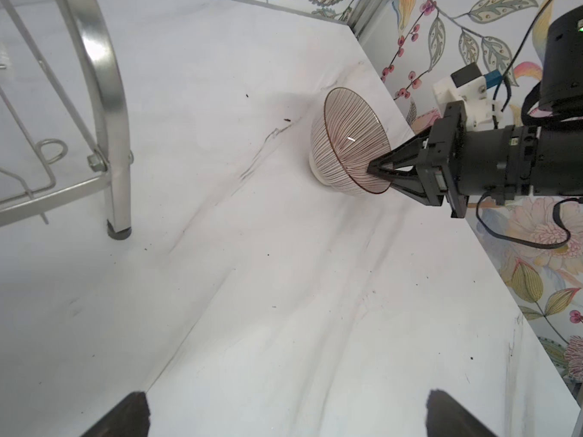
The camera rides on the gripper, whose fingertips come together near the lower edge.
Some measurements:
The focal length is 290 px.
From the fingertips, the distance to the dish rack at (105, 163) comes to 0.14 m.
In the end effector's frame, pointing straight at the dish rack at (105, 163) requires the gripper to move up.
